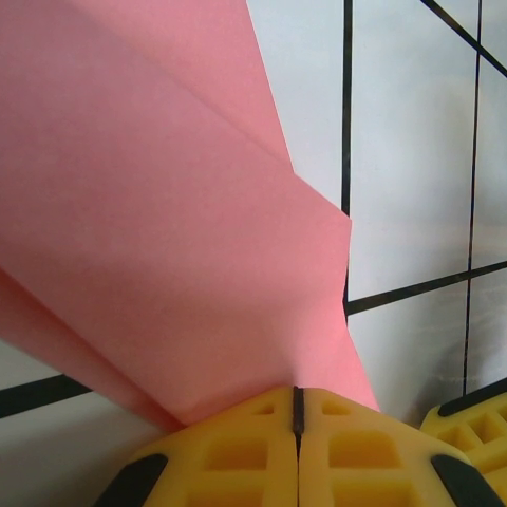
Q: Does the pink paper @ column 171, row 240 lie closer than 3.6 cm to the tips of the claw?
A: No
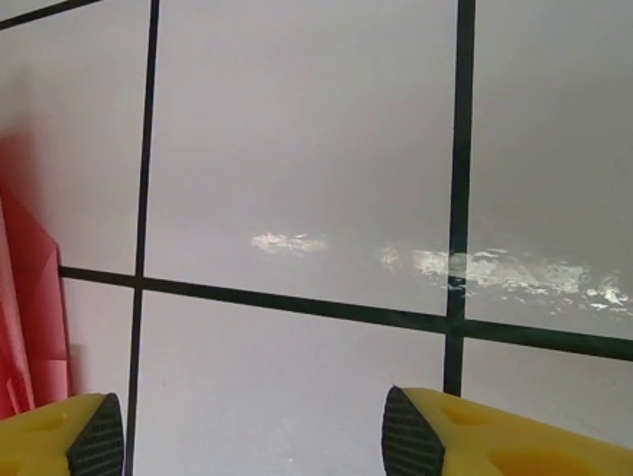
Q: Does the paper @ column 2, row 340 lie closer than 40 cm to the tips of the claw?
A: Yes
